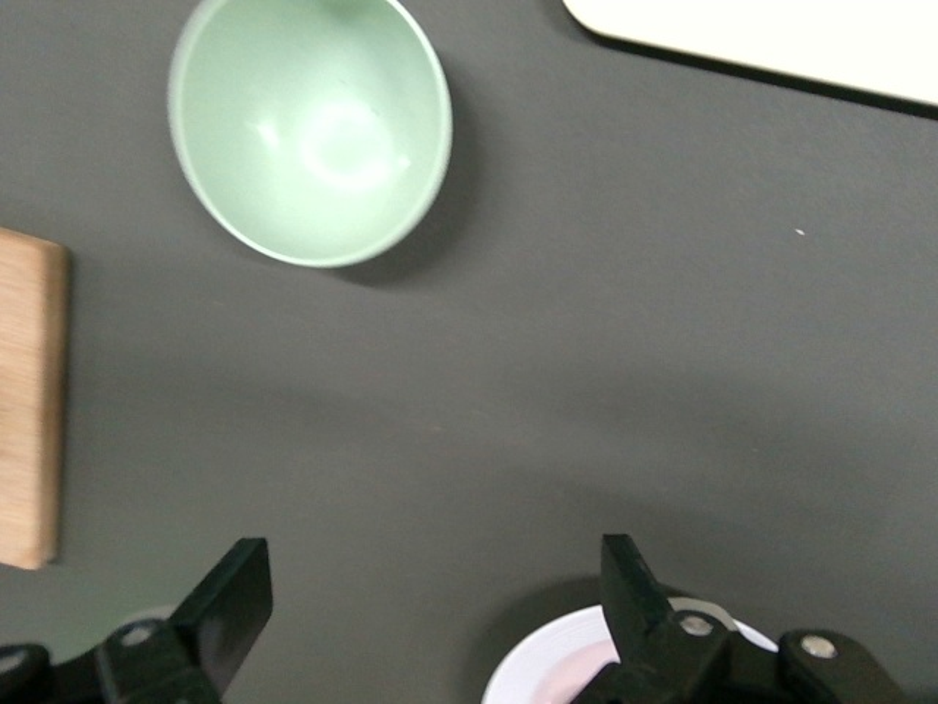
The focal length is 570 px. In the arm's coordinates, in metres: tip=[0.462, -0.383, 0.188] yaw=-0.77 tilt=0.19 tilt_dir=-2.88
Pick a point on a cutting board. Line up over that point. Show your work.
Cutting board: at (34, 264)
Where the gripper would land: (486, 381)
Offset right in the image: about -0.273 m
Offset up in the image: about 0.078 m
Image right, in the arm's axes = (cos(yaw), sin(yaw)) = (cos(-0.77), sin(-0.77)) = (0.718, -0.696)
Image up, in the arm's axes = (-sin(yaw), cos(yaw)) = (0.696, 0.718)
Move = offset right * image right + offset up * image up = -0.273 * (0.718, -0.696) + 0.078 * (0.696, 0.718) = (-0.142, 0.246) m
New position = tip + move = (0.462, -0.383) + (-0.142, 0.246) = (0.320, -0.137) m
Length of the move = sqrt((-0.142)^2 + 0.246^2) = 0.284 m
Already lined up (within 0.02 m)? 0.284 >= 0.02, so no
